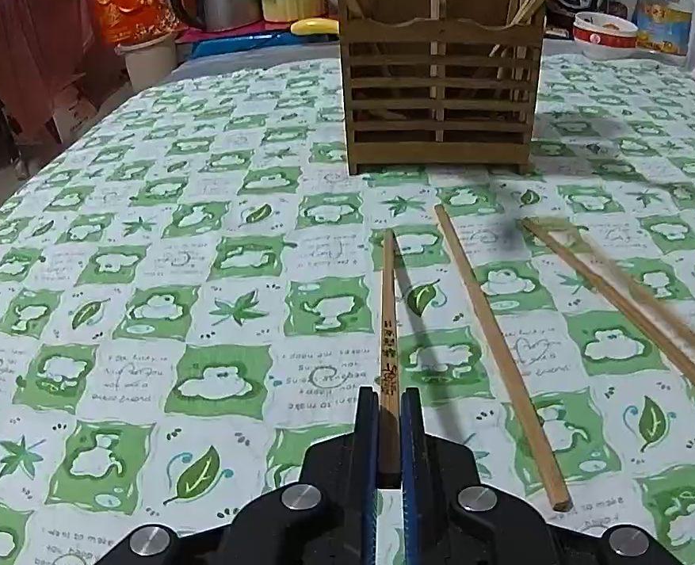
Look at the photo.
Camera distance of the spot at (49, 112)? A rough figure will do. Approx. 158 cm
Less than 4.7 cm from the camera: is that where the spot at (547, 536) is? No
At what distance from the camera does the spot at (129, 296) appear? A rough figure will do. Approx. 26 cm
Estimate the camera's range to the spot at (483, 28). A rough figure will do. Approx. 29 cm
Pick the nearer of the spot at (158, 540) and the spot at (129, 51). The spot at (158, 540)
